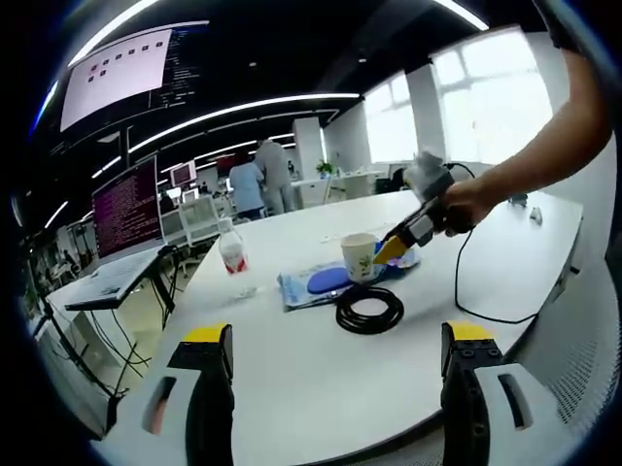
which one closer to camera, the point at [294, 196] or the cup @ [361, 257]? Pretty sure it's the cup @ [361, 257].
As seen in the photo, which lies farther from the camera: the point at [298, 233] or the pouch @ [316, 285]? I'd go with the point at [298, 233].
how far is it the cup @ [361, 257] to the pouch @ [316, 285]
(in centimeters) approx 11.2 centimetres
